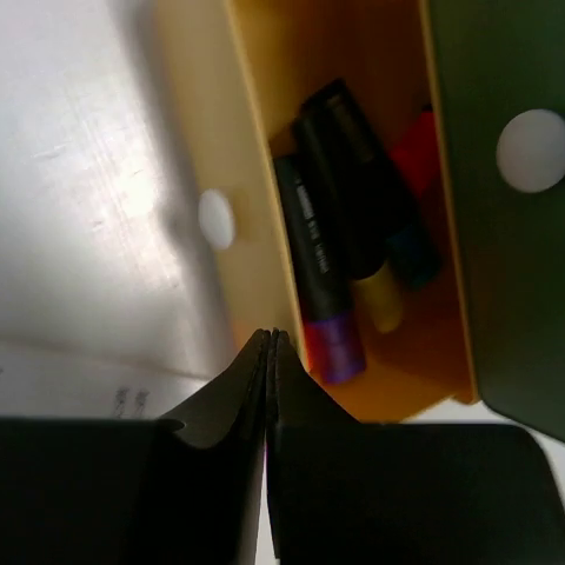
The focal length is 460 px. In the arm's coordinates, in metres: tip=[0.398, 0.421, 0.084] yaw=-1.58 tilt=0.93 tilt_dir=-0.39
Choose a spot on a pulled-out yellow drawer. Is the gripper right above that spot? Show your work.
Pulled-out yellow drawer: at (248, 177)
Where the gripper would land: (213, 319)
Offset right in the image ~ -0.007 m (measured parallel to the ground, though from here the point appears right of the landing spot)
Offset up in the image ~ 0.052 m
Image right, in the arm's axes = (cos(yaw), sin(yaw)) = (cos(-1.58), sin(-1.58)) = (-0.009, -1.000)
Image up, in the arm's axes = (-sin(yaw), cos(yaw)) = (1.000, -0.009)
Move = offset right * image right + offset up * image up = -0.007 * (-0.009, -1.000) + 0.052 * (1.000, -0.009) = (0.052, 0.007) m
Goal = tip + move = (0.398, 0.421) + (0.052, 0.007) = (0.450, 0.428) m
Distance to move = sqrt(0.052**2 + 0.007**2) = 0.052 m
Lined up (within 0.02 m)? 0.052 >= 0.02, so no
